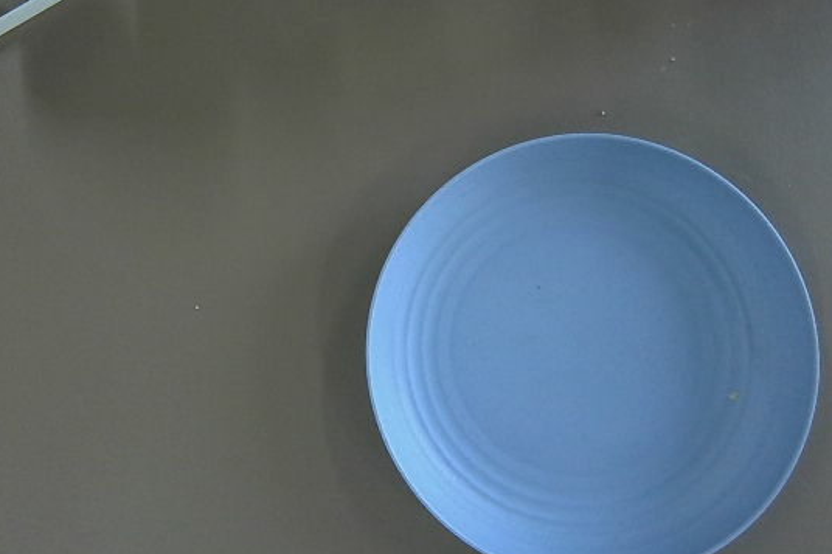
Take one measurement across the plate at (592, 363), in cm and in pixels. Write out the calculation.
Actual size ≈ 22.8 cm
Opposite edges: (367, 359), (818, 359)
Apparent size = 818 - 367 = 451 px
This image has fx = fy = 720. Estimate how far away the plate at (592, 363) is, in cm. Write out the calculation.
Distance from the camera = focal length * actual size / apparent size = 720 * 22.8 / 451 = 36.4 cm
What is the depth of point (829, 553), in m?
0.37
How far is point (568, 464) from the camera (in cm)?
38.1
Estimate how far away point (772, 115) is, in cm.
39.5
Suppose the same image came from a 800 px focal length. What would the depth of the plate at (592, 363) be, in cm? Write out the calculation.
Distance from the camera = focal length * actual size / apparent size = 800 * 22.8 / 451 = 40.4 cm
